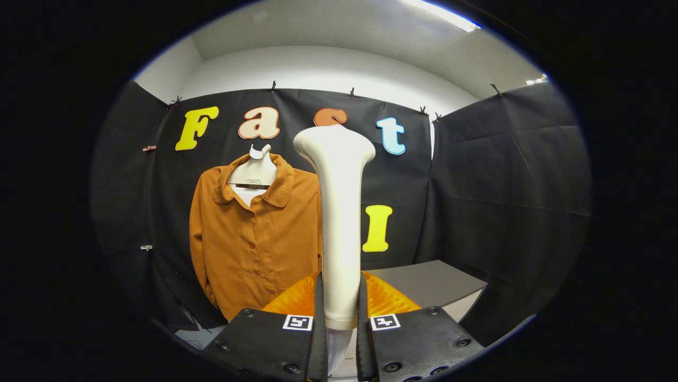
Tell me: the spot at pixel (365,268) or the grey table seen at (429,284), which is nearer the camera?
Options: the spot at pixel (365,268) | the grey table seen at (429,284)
the grey table seen at (429,284)

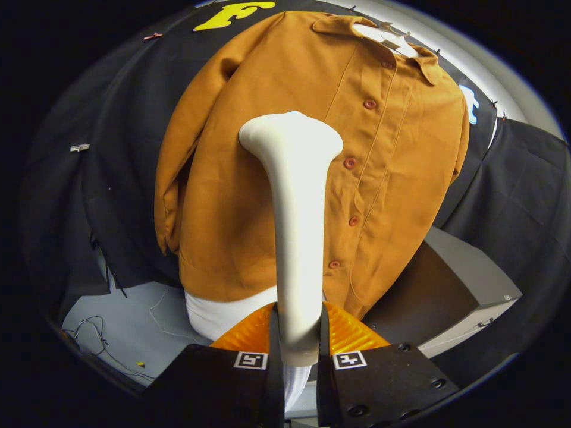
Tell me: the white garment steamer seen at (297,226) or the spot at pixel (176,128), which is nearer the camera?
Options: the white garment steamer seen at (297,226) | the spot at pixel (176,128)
the white garment steamer seen at (297,226)

